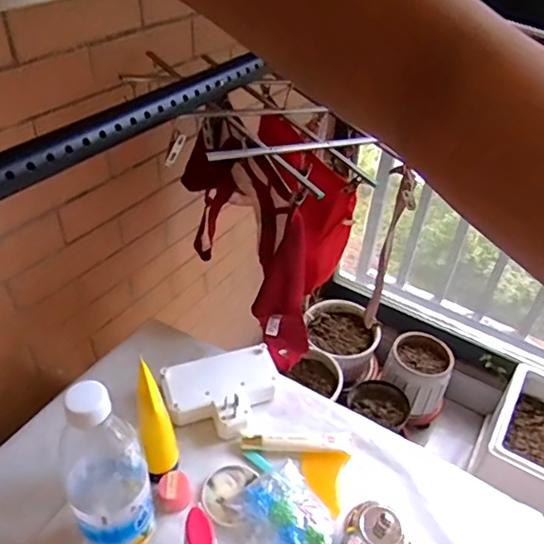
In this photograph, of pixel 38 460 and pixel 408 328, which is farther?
pixel 408 328

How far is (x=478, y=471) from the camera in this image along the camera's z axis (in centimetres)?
122.0

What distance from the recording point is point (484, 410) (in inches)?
67.38

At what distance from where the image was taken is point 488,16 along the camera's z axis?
237 mm

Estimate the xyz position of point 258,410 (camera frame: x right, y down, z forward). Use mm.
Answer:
(-17, 173, 655)

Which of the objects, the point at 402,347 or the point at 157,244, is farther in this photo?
the point at 402,347

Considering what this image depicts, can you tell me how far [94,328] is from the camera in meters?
0.933

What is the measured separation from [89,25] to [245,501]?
0.598 m

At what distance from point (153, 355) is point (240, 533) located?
0.260m

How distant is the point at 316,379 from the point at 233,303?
391 millimetres

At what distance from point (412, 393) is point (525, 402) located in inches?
12.60

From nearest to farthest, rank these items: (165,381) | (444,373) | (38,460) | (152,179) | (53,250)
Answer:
(38,460) < (165,381) < (53,250) < (152,179) < (444,373)

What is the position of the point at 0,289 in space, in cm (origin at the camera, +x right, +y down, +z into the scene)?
(-37.4, 2.4, 73.6)

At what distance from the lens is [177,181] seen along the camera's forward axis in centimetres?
91.0

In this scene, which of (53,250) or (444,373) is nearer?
(53,250)

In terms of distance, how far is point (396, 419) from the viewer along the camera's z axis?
4.898 ft

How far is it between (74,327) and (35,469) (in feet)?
1.176

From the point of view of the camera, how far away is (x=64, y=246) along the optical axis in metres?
0.804

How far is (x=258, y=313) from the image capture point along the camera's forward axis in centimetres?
75.8

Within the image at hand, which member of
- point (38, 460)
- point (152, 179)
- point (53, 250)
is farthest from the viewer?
point (152, 179)

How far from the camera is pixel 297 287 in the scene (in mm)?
733

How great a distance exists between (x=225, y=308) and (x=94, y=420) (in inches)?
35.84

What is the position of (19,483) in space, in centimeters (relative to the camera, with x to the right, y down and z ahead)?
(-26.4, 22.1, 55.6)
